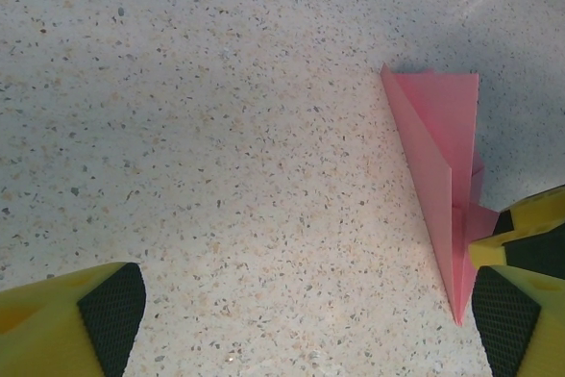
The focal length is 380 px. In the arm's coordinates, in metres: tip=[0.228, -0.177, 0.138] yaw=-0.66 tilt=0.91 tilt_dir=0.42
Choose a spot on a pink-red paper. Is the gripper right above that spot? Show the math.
Pink-red paper: pixel (433, 107)
Where the gripper would land: (184, 270)
Gap right in the image ≈ 0.156 m
Gap up in the image ≈ 0.112 m
Image right, in the arm's axes = (cos(yaw), sin(yaw)) = (cos(-0.66), sin(-0.66)) = (0.790, -0.613)
Image up, in the arm's axes = (-sin(yaw), cos(yaw)) = (0.613, 0.790)
Move = gap right × image right + gap up × image up = 0.156 × (0.790, -0.613) + 0.112 × (0.613, 0.790) = (0.192, -0.007) m
New position = tip + move = (0.228, -0.177) + (0.192, -0.007) = (0.420, -0.184) m
Length of the move = √(0.192² + (-0.007)²) = 0.192 m
Lined up (within 0.02 m)? 0.192 ≥ 0.02, so no
